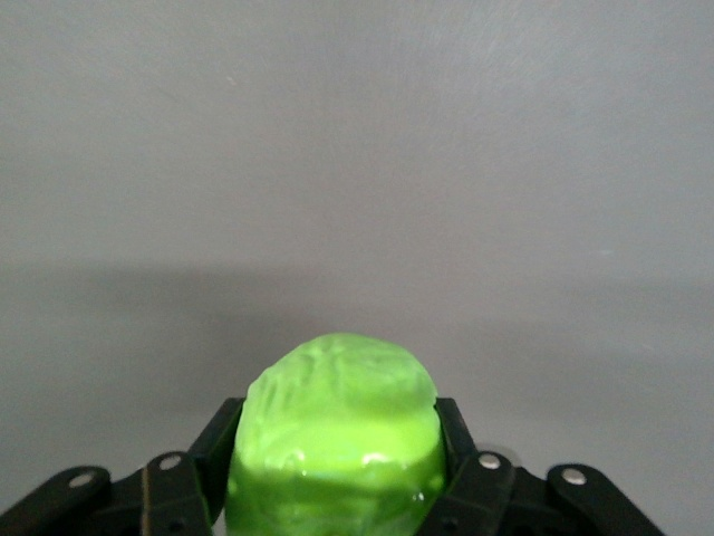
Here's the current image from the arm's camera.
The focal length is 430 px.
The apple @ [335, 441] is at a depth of 126 mm.
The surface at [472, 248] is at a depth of 324 mm.
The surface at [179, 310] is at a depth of 334 mm.
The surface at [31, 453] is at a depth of 365 mm.
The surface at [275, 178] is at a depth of 310 mm.
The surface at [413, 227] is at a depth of 319 mm.
